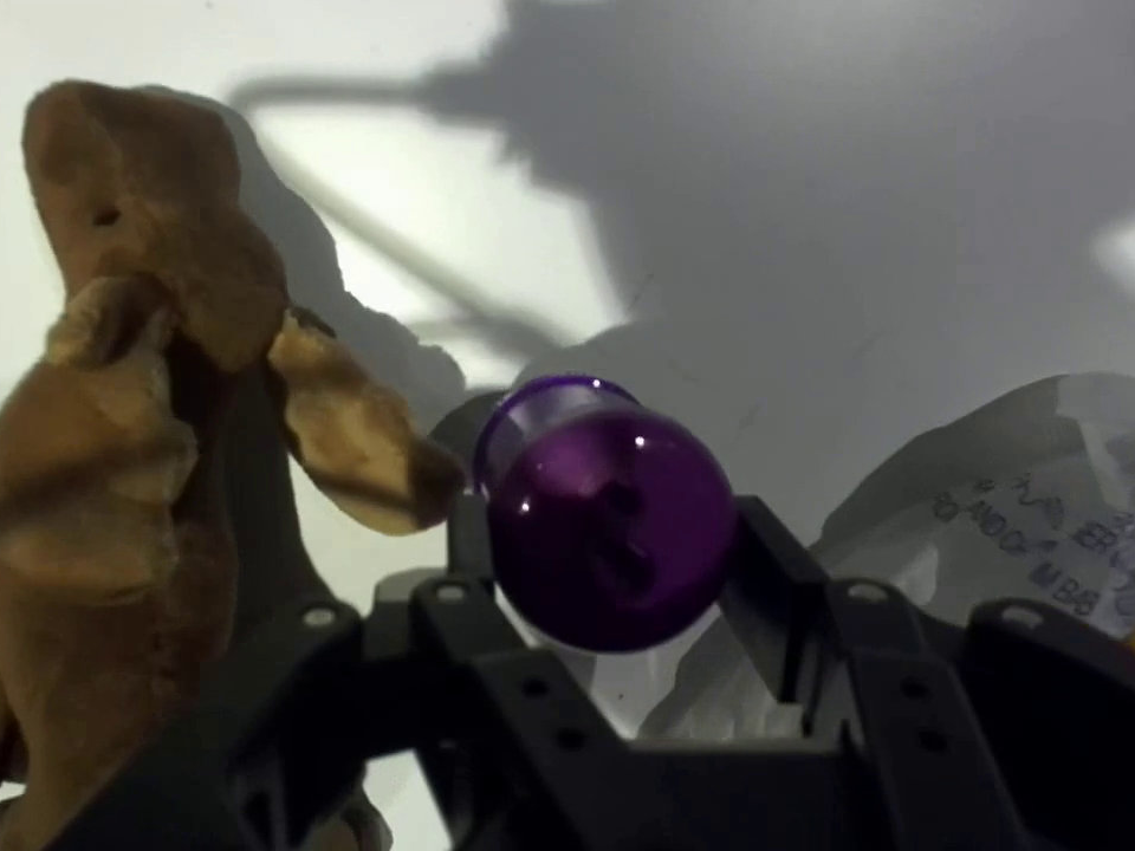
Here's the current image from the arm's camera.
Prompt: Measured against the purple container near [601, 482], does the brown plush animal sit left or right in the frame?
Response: left

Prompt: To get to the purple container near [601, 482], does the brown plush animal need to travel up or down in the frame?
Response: up

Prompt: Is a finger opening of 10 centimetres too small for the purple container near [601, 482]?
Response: no

